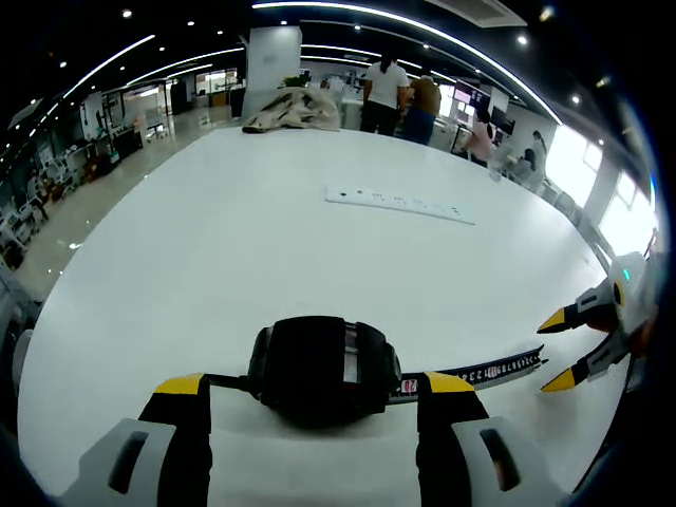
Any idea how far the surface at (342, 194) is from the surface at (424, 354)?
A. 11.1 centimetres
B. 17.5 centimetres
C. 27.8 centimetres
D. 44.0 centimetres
C. 27.8 centimetres
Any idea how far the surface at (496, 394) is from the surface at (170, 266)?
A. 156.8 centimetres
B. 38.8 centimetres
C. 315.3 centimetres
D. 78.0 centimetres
B. 38.8 centimetres
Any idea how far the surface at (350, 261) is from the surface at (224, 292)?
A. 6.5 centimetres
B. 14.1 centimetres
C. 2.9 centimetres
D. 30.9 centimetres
B. 14.1 centimetres
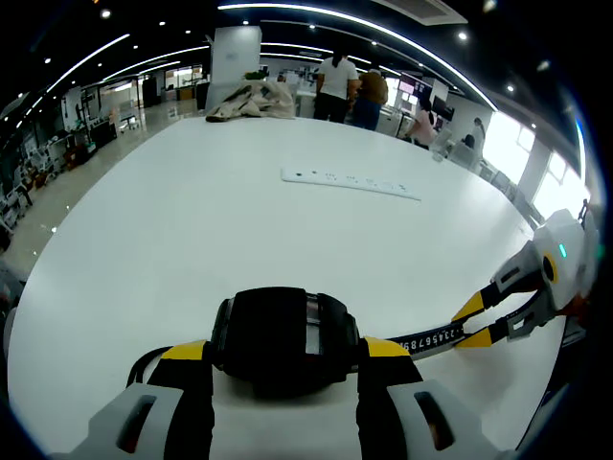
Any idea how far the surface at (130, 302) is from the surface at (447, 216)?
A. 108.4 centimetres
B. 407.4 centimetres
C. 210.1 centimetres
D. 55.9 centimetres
D. 55.9 centimetres
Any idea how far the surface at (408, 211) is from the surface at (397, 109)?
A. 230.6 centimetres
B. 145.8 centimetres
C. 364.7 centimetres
C. 364.7 centimetres
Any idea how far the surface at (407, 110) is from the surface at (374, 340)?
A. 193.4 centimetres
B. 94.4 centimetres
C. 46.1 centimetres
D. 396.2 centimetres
D. 396.2 centimetres
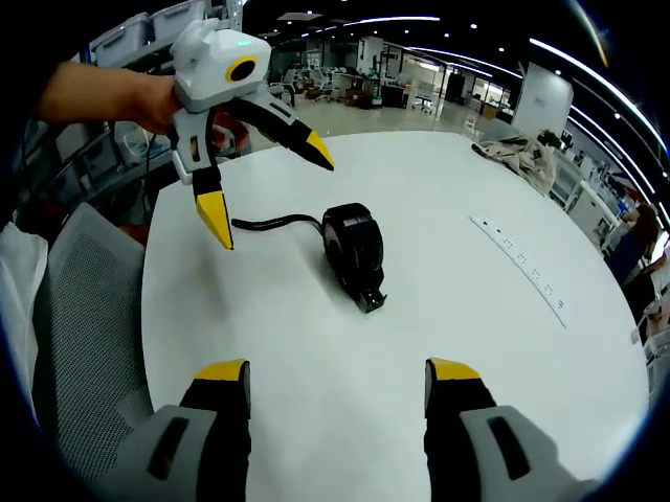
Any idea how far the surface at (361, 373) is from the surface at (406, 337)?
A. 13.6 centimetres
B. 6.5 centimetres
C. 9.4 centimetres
B. 6.5 centimetres
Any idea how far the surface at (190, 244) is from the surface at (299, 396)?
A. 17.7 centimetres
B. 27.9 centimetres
B. 27.9 centimetres
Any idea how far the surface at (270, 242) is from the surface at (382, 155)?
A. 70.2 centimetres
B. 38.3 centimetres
B. 38.3 centimetres
